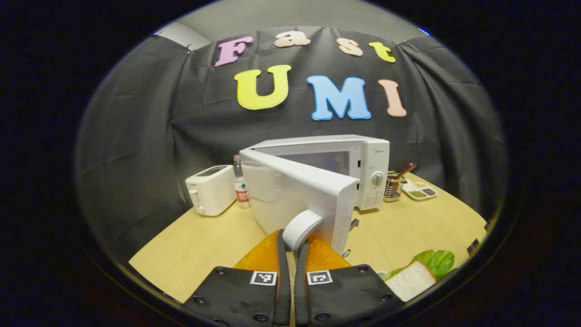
- the white toaster seen at [210, 188] z-depth: 489 mm
- which farther the wooden table seen at [204, 245] or the metal utensil holder seen at [394, 185]: The metal utensil holder
- further back: the surface at [263, 272] or the surface at [345, 216]: The surface at [345, 216]
- less depth (the white microwave seen at [363, 168] vs the bottle seen at [240, 184]): The white microwave
- the surface at [175, 149] distance to camera: 777 mm
- the surface at [195, 234] depth estimate: 384 mm
- distance from the metal utensil holder seen at [394, 185] to the white toaster seen at [210, 188]: 721 mm
